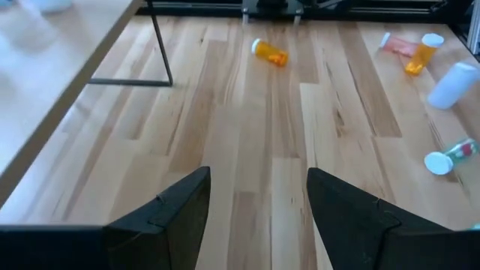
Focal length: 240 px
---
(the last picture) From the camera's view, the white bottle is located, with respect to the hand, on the right.
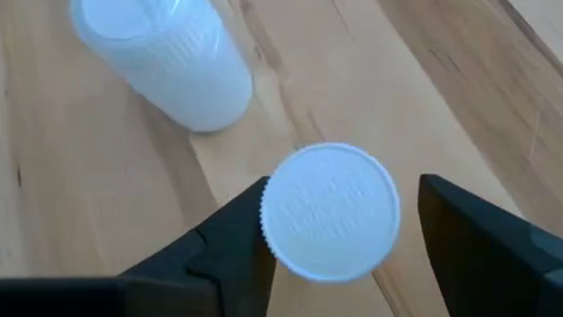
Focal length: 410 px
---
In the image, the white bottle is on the left.
